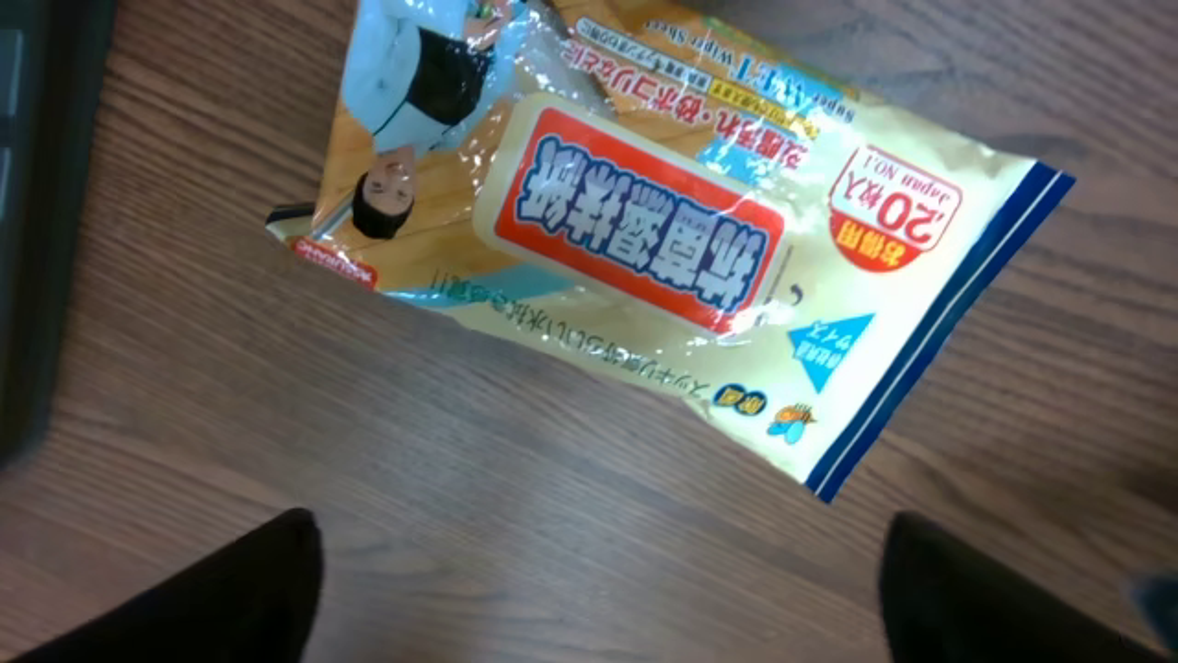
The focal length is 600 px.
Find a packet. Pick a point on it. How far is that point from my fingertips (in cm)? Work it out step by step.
Where the fingertips would meet: at (585, 545), depth ≈ 9.5 cm
Packet: at (619, 190), depth ≈ 18.5 cm
Forward = object depth − fingertip depth = 18.5 − 9.5 = 9.0 cm
Right of the fingertips ≈ 0.9 cm
Down from the fingertips ≈ -7.8 cm
Straight-line distance = √(forward² + right² + down²) = √(9.0² + 0.9² + (-7.8)²) = 11.9 cm
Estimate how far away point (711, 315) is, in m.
0.19
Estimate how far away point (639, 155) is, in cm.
18.2
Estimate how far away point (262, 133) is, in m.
0.22
